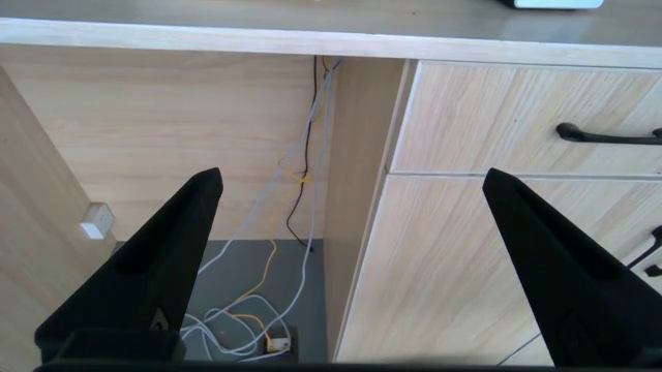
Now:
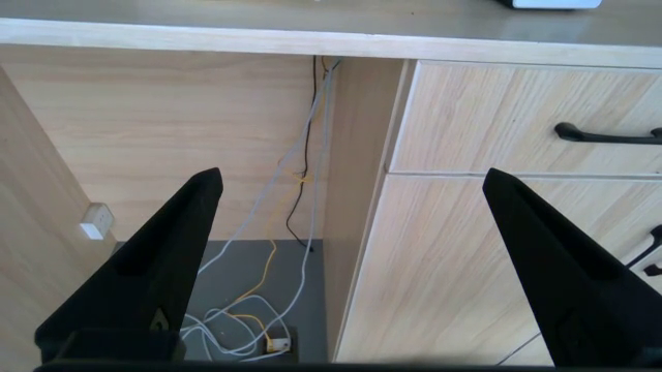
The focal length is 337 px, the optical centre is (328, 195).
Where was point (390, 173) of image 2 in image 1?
[391, 173]
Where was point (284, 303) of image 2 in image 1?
[285, 303]
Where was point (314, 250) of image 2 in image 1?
[315, 250]
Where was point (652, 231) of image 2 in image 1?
[653, 232]
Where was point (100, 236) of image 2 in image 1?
[101, 235]
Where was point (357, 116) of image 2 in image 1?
[357, 116]
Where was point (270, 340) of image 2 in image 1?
[270, 340]
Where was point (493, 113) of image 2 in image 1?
[495, 113]
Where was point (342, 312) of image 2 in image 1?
[343, 312]
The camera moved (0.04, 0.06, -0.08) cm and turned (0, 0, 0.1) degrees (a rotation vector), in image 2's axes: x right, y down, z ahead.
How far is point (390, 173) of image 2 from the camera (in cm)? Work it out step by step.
Match in image 1: (391, 173)
Lens distortion: small
With the camera's turn undone = (391, 173) rotated by (0, 0, -0.1) degrees = (391, 173)
Disparity in x = 391 - 390 = 1 px, too small to triangulate
Depth ≈ 38.7 cm
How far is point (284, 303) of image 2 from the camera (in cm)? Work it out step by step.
Match in image 1: (285, 303)
Lens distortion: small
With the camera's turn undone = (285, 303) rotated by (0, 0, -0.1) degrees = (285, 303)
Disparity in x = 285 - 284 = 1 px, too small to triangulate
Depth ≈ 111.1 cm
